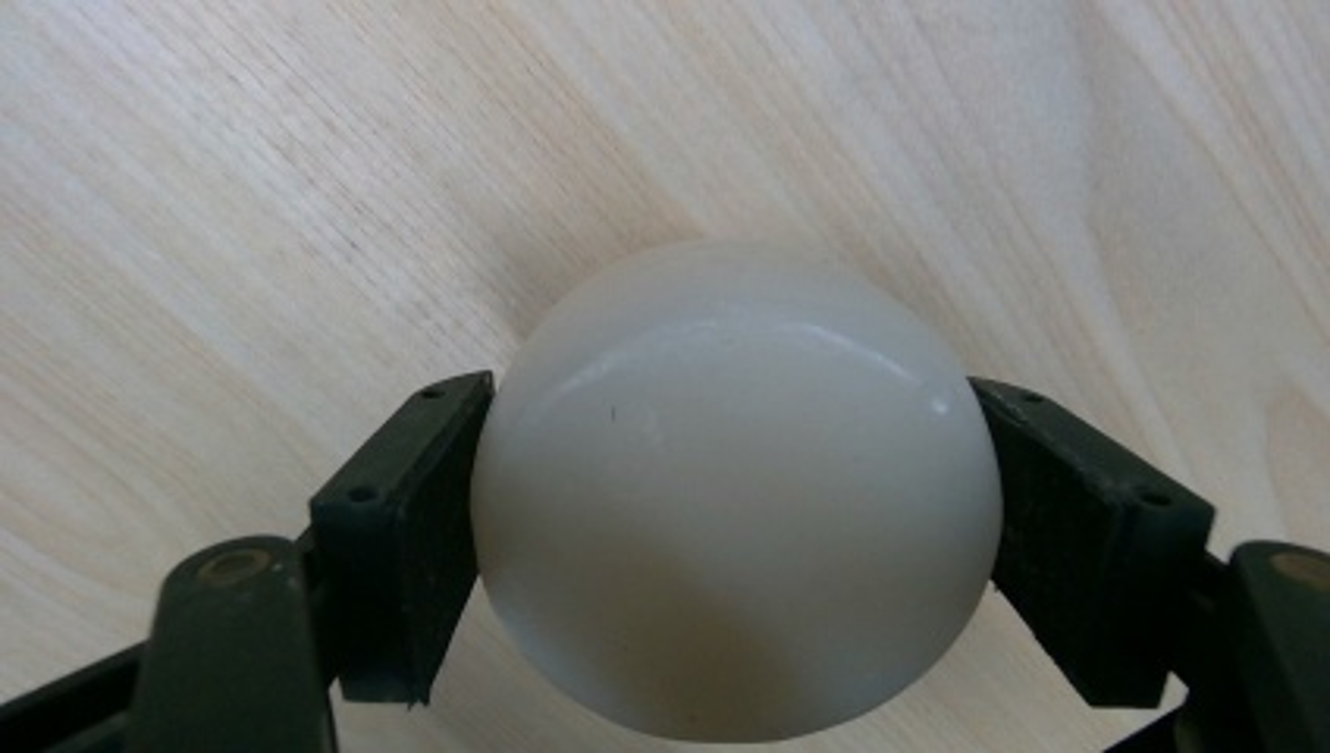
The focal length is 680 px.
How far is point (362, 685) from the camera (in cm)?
7.1
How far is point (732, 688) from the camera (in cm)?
8.4
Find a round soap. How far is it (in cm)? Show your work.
Pixel: (735, 494)
Endpoints: (475, 492), (999, 492)
Apparent size = 999 - 475 = 524 px
Actual size: about 6.3 cm
Depth = focal length * actual size / apparent size = 680 * 6.3 / 524 = 8.2 cm
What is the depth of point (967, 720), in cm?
16.2
